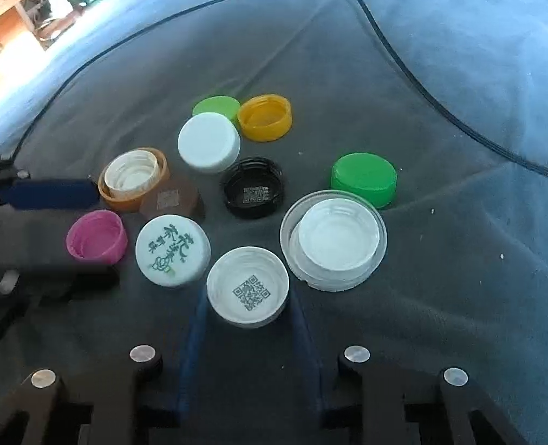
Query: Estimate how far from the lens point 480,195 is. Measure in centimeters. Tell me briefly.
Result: In camera coordinates, point 480,195 has a depth of 13.2 cm.
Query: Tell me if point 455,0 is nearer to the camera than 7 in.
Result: no
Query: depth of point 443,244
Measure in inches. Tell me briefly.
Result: Relative to the camera, point 443,244 sits at a depth of 4.8 in.
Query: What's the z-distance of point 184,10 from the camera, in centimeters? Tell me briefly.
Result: The depth of point 184,10 is 32.4 cm.
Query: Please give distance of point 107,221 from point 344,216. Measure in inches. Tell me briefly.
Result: The vector from point 107,221 to point 344,216 has a length of 4.2 in.
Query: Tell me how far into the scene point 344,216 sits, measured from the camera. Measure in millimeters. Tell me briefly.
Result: From where the picture was taken, point 344,216 is about 127 mm away.
